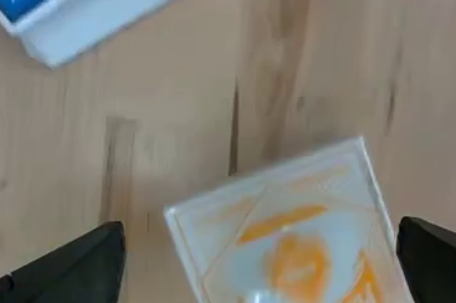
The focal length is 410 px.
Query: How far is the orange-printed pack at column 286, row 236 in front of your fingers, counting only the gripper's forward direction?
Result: approx. 1.7 centimeters
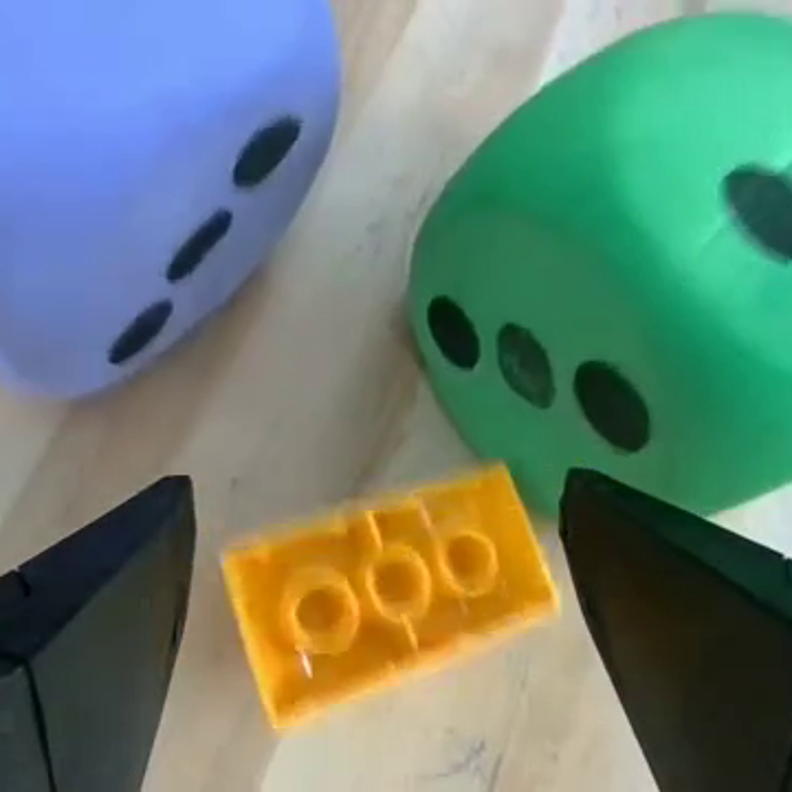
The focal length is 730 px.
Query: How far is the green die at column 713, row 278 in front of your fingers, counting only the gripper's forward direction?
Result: approx. 0.8 centimeters
